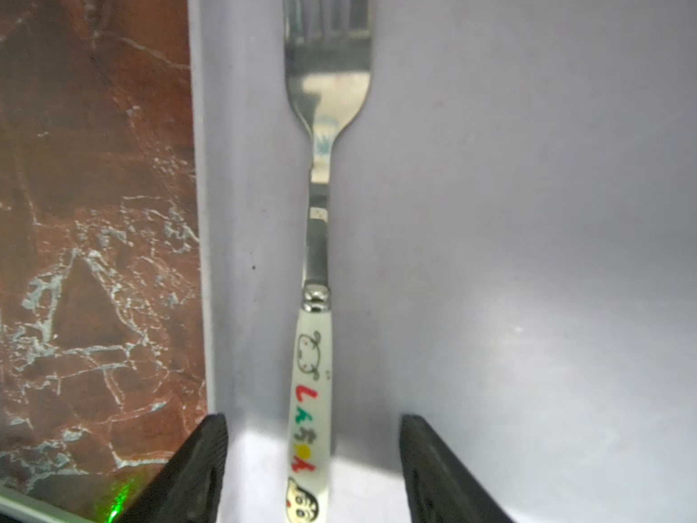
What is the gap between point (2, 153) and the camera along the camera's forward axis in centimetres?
10.4

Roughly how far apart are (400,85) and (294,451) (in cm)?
10.3

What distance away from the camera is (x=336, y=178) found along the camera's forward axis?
3.40 inches

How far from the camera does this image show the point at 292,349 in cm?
10.0

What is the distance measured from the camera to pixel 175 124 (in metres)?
0.09

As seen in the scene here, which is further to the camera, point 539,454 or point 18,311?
point 18,311

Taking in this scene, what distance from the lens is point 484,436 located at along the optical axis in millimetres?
98

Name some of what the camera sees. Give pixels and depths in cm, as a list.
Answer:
- lavender tray (541, 227): 8.4 cm
- fork (315, 246): 8.9 cm

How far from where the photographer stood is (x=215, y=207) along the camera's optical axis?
85mm

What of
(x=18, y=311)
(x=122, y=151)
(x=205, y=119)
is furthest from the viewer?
(x=18, y=311)

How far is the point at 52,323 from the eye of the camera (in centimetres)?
11.9

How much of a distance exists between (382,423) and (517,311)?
52mm

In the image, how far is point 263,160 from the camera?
88 millimetres

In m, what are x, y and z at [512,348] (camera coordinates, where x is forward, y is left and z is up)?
(0.091, -0.045, -0.023)

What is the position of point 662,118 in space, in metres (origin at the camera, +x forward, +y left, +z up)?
(0.076, -0.068, 0.029)

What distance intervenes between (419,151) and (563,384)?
0.07 m

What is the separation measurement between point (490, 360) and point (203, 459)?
8.2cm
